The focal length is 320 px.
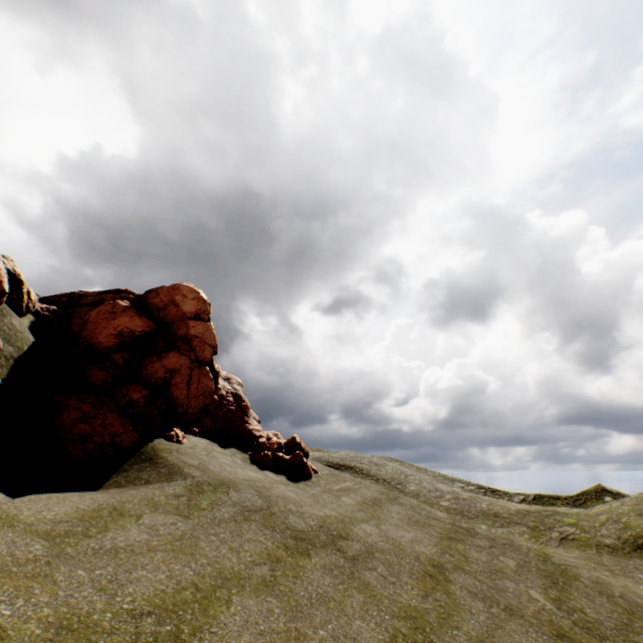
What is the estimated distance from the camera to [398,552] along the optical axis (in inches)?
395

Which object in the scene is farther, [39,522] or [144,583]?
[39,522]

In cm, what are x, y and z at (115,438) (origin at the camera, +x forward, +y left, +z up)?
(1155, 742, -420)

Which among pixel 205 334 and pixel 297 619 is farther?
pixel 205 334

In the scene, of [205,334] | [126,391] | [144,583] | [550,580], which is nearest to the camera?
[144,583]

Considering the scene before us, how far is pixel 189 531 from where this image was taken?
25.7 feet

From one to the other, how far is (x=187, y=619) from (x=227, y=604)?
877 mm

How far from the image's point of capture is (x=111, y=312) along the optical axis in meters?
15.6

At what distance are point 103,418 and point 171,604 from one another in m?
8.36

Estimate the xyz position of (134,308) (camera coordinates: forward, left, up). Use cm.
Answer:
(1622, 945, 63)

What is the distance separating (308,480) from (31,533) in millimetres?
10453

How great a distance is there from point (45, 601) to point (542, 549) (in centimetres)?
2795

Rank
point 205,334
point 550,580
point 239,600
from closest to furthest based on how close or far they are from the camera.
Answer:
1. point 239,600
2. point 550,580
3. point 205,334

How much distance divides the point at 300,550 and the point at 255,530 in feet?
4.35

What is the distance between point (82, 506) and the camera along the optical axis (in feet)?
24.8

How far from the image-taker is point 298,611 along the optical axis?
647 cm

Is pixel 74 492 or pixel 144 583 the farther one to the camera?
pixel 74 492

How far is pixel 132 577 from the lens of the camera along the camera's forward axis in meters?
5.82

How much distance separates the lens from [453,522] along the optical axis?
532 inches

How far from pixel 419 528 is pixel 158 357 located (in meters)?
13.8

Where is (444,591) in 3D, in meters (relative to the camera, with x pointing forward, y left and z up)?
(8.80, -3.37, -7.39)

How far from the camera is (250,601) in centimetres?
629

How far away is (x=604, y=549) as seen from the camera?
878 inches
